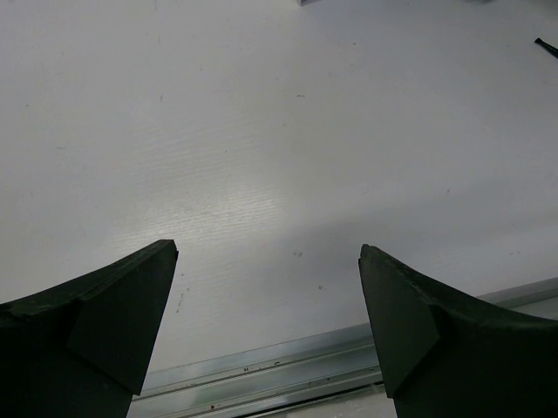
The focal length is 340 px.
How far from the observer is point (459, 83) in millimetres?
347

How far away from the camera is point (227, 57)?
35.1 cm

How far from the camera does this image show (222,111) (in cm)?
34.9

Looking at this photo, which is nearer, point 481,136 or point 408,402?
point 408,402

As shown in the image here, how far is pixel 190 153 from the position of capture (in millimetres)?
348

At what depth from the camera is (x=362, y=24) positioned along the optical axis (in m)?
0.350

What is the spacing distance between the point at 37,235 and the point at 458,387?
397 mm

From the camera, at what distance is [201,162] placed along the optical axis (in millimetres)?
347

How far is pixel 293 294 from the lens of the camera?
342mm

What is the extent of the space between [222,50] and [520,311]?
15.97 inches

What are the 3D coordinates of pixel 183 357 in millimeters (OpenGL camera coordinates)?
(-96, -146, -341)

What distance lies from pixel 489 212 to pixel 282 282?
220 mm

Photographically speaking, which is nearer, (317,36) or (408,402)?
(408,402)

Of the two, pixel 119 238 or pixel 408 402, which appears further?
pixel 119 238

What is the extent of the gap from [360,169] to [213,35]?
0.205m

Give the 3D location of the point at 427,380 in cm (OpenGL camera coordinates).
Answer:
(3.5, -4.0, -8.1)

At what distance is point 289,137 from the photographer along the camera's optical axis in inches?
13.67
